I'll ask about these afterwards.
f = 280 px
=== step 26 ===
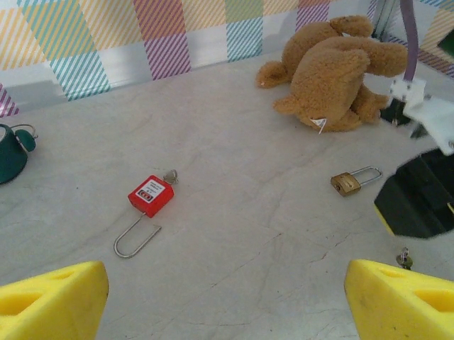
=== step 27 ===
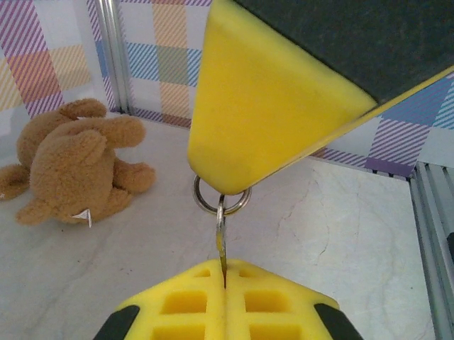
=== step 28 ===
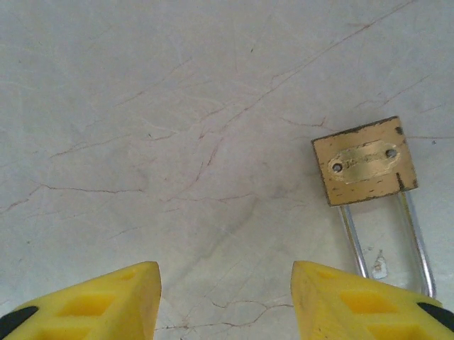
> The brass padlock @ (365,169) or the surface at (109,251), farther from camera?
It would be the surface at (109,251).
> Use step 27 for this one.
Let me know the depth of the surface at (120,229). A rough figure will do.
15 inches from the camera.
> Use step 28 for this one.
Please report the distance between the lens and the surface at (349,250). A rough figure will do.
Approximately 4 inches.
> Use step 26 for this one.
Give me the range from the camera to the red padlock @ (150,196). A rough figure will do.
Close to 14 inches.
